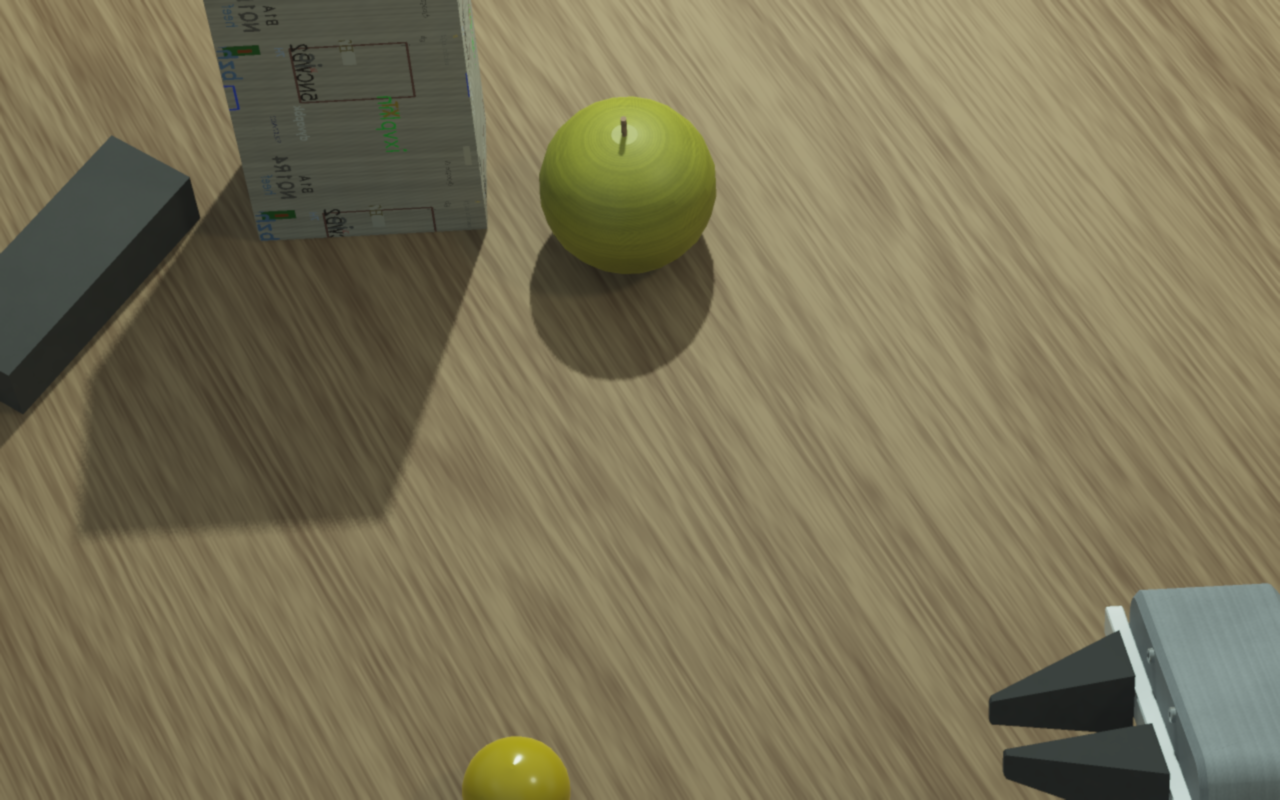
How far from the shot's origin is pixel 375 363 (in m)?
1.247

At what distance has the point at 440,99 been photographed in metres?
1.209

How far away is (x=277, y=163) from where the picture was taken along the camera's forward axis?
4.064 ft

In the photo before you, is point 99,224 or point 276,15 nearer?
point 276,15

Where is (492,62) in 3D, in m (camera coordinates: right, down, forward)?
(-0.065, -0.148, 1.332)

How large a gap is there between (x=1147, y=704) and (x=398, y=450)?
1.227 feet

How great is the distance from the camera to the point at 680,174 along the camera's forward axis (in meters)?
1.222

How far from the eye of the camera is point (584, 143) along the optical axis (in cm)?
122.4

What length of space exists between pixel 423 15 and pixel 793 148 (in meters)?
0.204

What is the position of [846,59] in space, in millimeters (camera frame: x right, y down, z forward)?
(90, -148, 1326)

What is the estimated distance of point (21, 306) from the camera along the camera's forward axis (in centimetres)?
123.4

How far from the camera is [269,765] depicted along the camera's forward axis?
1.148 metres

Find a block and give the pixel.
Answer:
[85,262]

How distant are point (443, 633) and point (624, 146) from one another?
0.684 ft

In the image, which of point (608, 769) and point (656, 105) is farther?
point (656, 105)

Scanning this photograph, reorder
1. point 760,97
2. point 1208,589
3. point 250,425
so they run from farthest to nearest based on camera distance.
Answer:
point 760,97 > point 250,425 > point 1208,589

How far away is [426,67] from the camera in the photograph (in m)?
1.192

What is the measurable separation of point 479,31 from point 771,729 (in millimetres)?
367
